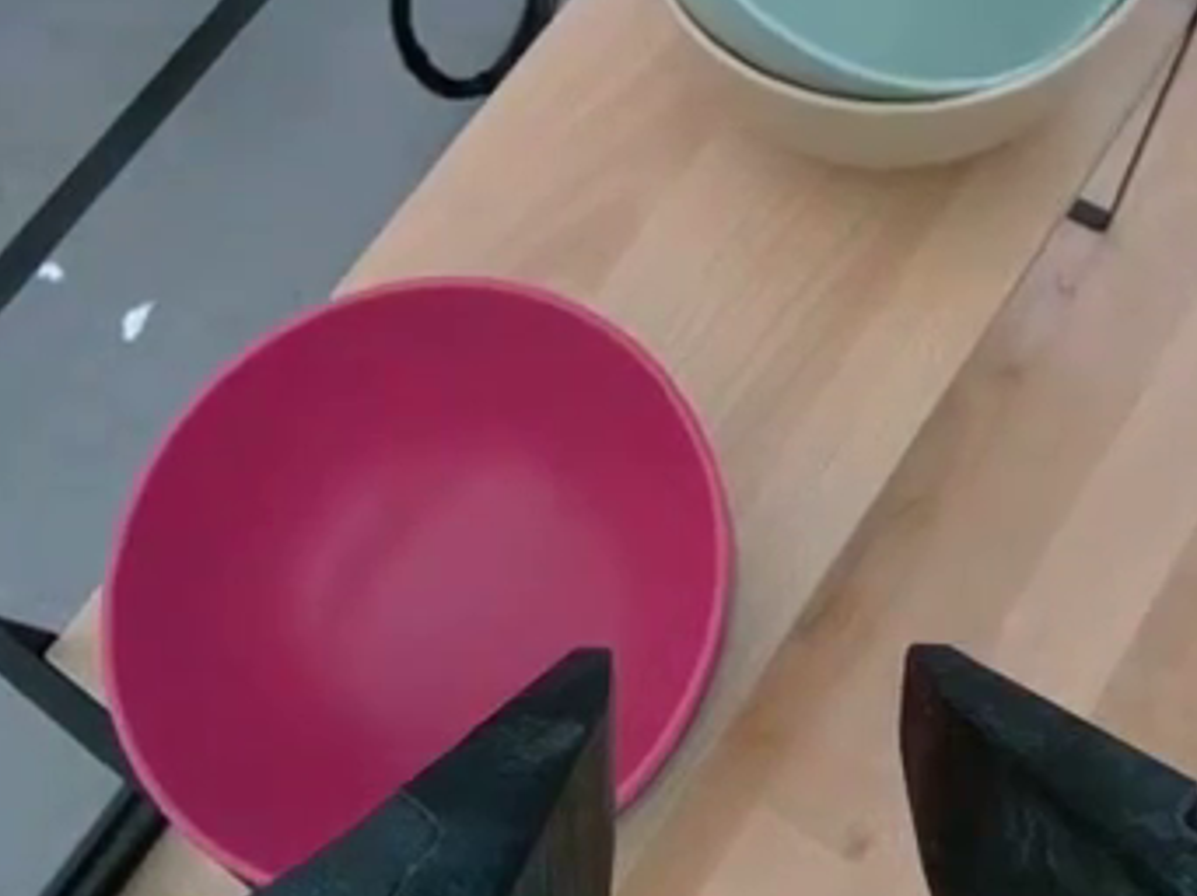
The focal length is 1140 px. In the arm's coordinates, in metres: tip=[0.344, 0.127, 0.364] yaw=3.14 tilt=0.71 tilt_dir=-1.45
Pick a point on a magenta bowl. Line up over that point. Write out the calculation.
Magenta bowl: at (425, 572)
Going straight down, the gripper lands at: (805, 866)
Gap right in the picture: about -0.098 m
Gap up in the picture: about 0.068 m
Picture right, in the arm's axes = (cos(yaw), sin(yaw)) = (cos(3.14), sin(3.14)) = (-1.000, 0.002)
Picture up, in the arm's axes = (-sin(yaw), cos(yaw)) = (-0.002, -1.000)
Move = gap right * picture right + gap up * picture up = -0.098 * (-1.000, 0.002) + 0.068 * (-0.002, -1.000) = (0.098, -0.068) m
New position = tip + move = (0.344, 0.127) + (0.098, -0.068) = (0.442, 0.059) m
Distance to move = sqrt(0.098^2 + (-0.068)^2) = 0.119 m
Lined up before moving (within 0.02 m)? 0.119 >= 0.02, so no
